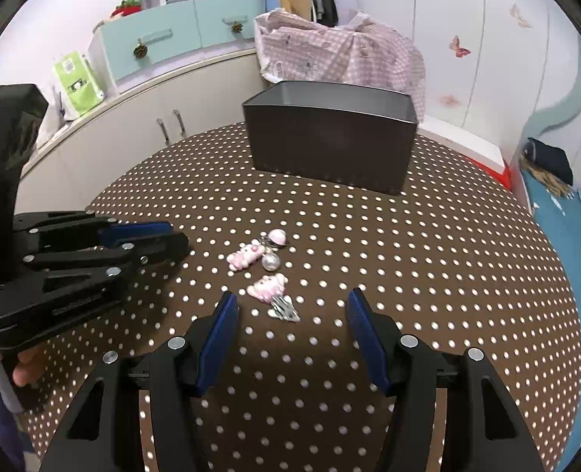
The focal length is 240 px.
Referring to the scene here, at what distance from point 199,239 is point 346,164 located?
0.431 ft

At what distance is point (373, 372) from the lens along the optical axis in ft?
0.238

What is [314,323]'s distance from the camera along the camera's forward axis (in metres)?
0.125

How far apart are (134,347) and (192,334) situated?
77 millimetres

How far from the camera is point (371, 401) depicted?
0.305ft

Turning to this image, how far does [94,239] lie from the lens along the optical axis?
0.122m

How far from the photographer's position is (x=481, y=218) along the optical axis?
165 millimetres

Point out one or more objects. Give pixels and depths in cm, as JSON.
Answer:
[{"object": "dark open box", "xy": [333, 133], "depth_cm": 16.8}]

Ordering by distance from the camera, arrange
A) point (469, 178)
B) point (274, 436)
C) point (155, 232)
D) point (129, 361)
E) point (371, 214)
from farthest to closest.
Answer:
point (469, 178), point (371, 214), point (155, 232), point (274, 436), point (129, 361)

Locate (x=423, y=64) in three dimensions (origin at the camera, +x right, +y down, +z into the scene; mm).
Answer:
(694, -905, 859)

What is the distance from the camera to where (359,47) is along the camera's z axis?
0.570m

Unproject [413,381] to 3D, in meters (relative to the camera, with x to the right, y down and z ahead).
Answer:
(0.036, 0.043, 0.054)

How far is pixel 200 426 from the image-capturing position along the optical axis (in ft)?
0.286

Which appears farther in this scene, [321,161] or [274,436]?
[321,161]

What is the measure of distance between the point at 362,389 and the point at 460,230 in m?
0.146

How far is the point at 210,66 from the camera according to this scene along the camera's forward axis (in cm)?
67.8

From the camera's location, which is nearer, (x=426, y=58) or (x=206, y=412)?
(x=206, y=412)

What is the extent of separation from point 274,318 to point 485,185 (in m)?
0.258
